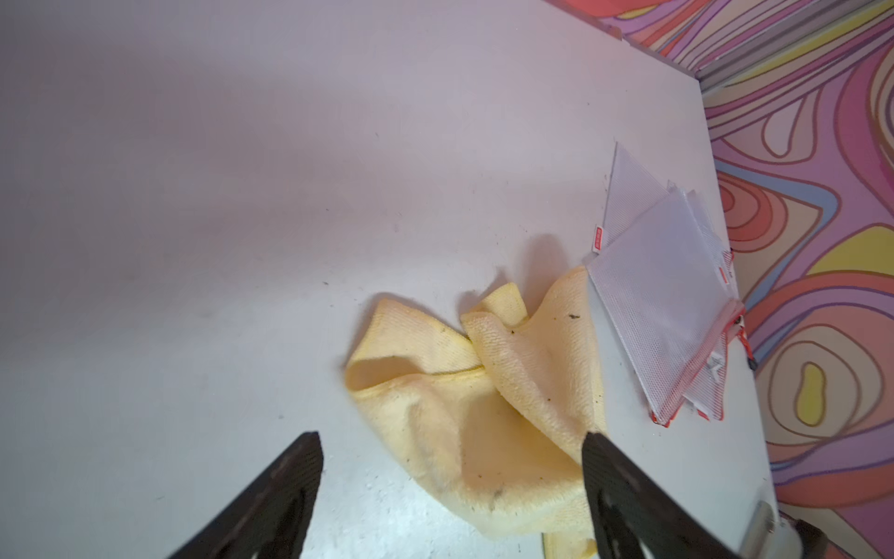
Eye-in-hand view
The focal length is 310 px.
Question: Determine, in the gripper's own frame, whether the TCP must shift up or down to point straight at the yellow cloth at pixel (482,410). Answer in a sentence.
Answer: It's down.

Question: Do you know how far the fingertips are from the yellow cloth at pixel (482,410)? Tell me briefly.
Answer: 14.3 centimeters from the fingertips.

